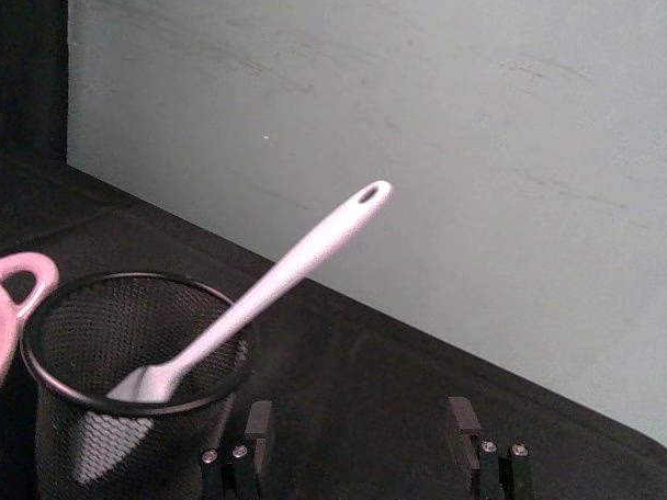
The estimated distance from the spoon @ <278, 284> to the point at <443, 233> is 54.8 cm.
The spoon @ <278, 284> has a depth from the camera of 19.4 cm.
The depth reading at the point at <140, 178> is 83.8 cm.
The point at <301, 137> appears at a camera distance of 71.5 cm.
